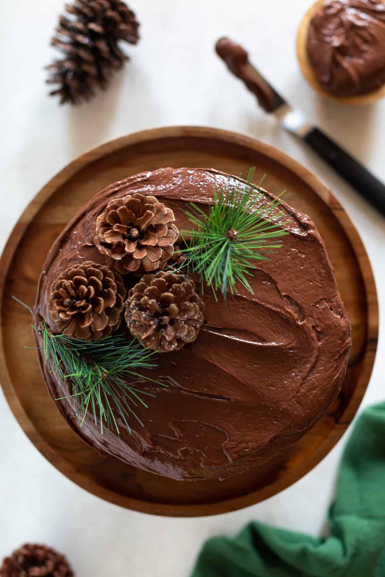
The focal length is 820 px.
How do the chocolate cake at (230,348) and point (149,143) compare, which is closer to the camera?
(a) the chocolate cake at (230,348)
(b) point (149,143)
a
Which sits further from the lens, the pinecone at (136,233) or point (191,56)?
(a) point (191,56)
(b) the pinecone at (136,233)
a
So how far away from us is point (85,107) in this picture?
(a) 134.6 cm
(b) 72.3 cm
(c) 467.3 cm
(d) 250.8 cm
b
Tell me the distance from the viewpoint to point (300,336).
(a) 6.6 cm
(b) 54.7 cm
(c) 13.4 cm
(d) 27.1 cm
b
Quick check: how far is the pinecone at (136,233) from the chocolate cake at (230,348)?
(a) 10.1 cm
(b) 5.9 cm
a
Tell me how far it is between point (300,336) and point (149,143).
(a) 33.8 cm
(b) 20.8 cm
b
